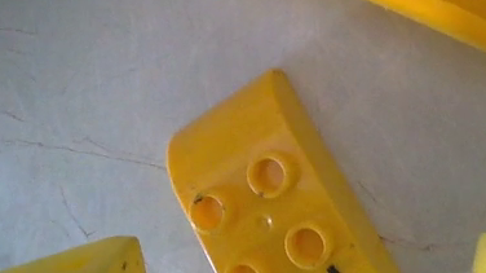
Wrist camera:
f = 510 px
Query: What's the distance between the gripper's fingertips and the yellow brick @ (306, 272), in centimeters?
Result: 1.3 centimeters
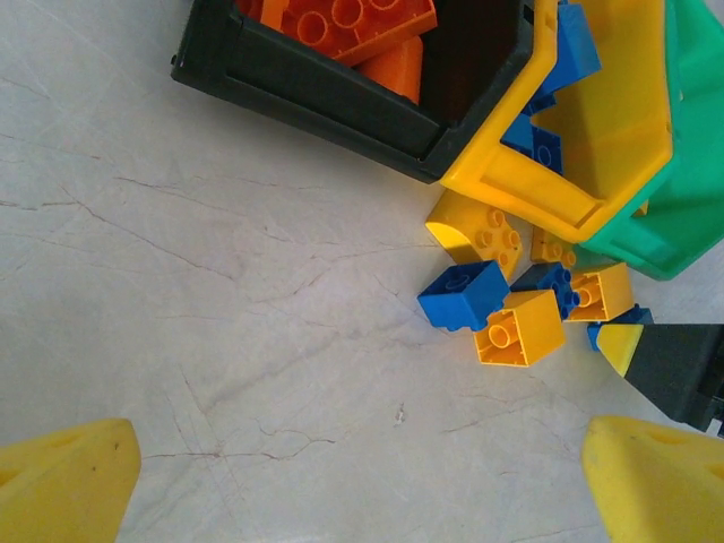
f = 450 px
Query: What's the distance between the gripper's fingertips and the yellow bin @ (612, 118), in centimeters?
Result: 26.3 centimeters
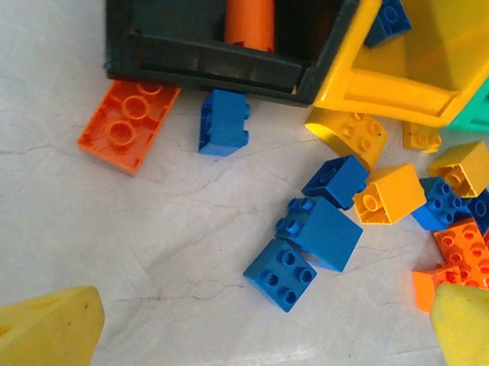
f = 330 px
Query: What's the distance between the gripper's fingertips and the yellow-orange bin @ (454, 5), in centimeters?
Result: 26.2 centimeters
